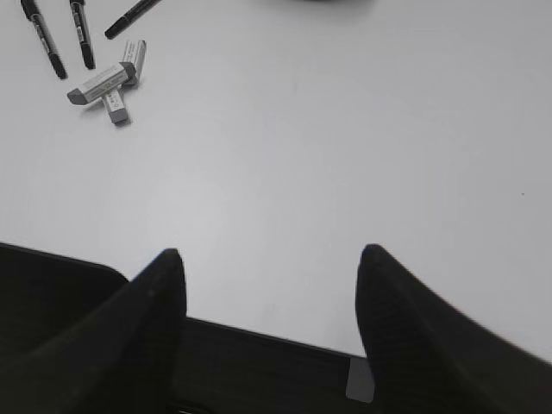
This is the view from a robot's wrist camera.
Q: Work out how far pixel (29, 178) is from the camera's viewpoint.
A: around 0.372 m
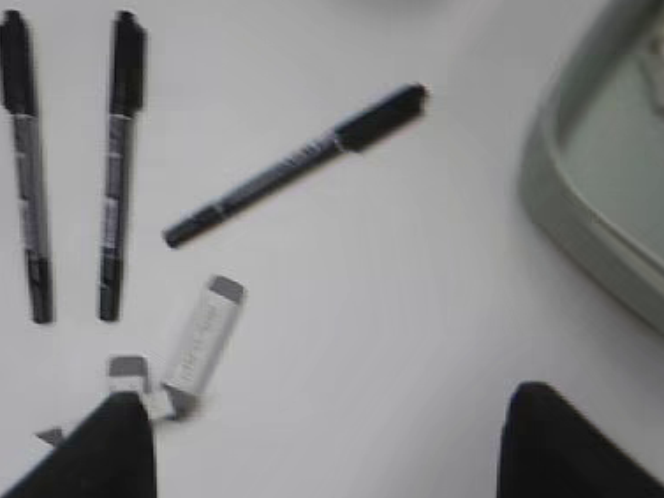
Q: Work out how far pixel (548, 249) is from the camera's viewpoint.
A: around 0.398 m
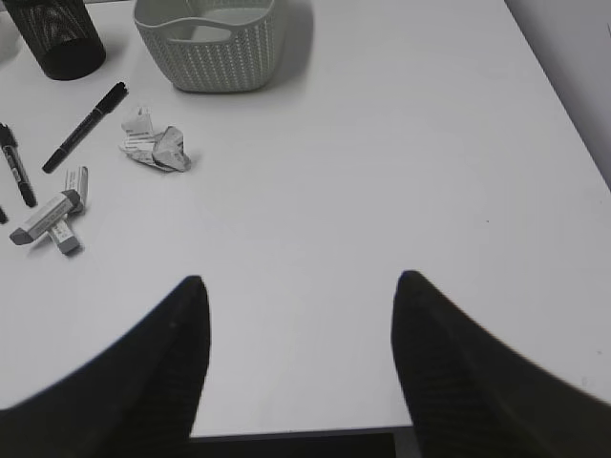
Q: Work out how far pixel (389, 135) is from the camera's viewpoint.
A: around 0.477 m
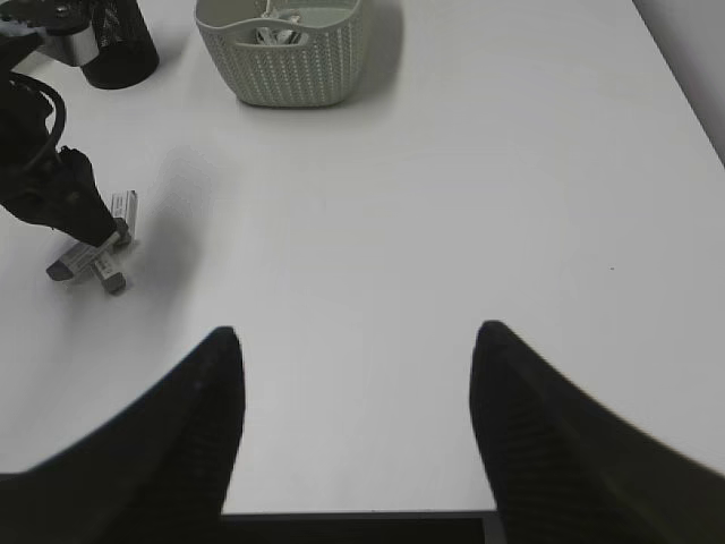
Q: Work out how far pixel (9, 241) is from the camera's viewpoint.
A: around 0.453 m
